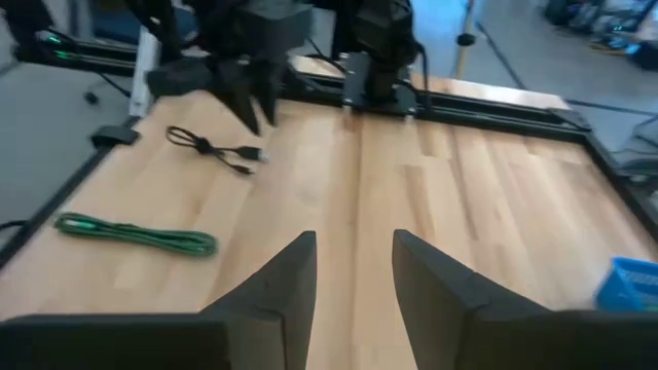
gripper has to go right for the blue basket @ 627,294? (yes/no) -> Yes.
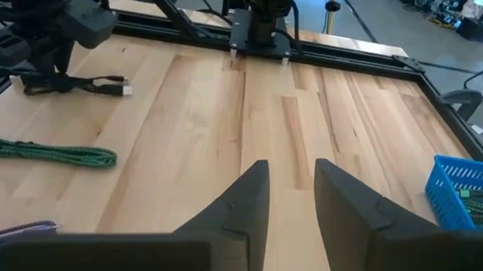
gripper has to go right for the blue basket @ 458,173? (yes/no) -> Yes.
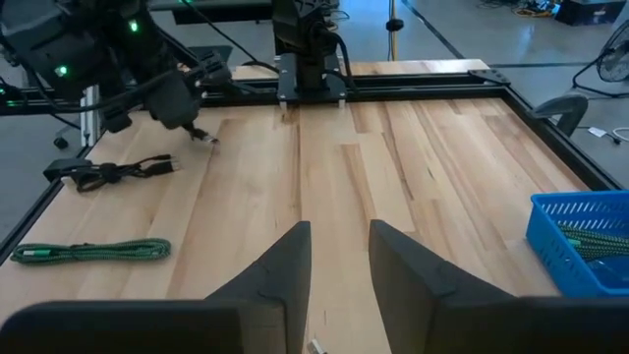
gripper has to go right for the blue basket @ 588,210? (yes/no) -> Yes.
